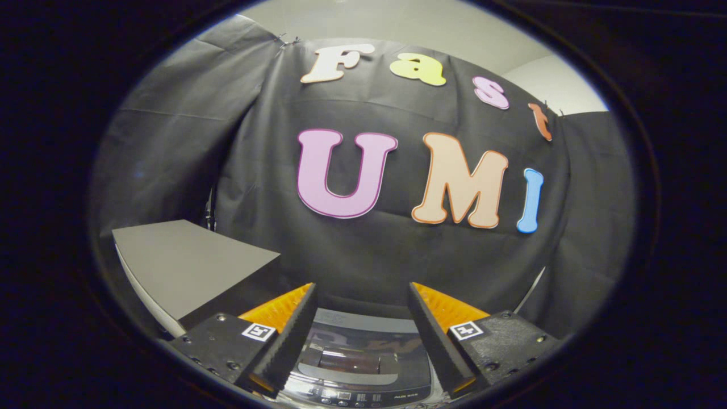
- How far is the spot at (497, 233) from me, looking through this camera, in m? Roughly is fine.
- 0.53 m.
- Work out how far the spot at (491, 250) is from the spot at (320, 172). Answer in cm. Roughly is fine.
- 65 cm.
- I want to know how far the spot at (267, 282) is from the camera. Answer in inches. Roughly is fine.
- 12 in.
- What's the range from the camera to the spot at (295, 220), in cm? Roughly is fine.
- 56 cm.
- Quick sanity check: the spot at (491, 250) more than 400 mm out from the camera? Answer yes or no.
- Yes.
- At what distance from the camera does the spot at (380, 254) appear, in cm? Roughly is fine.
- 55 cm.
